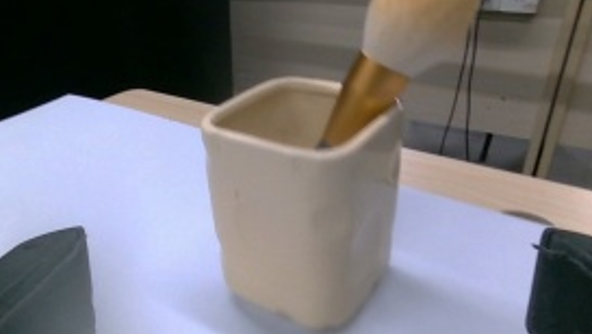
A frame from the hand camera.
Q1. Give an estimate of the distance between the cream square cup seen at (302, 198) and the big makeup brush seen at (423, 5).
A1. It comes to 3.7 inches.

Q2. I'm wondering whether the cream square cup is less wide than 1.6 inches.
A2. No

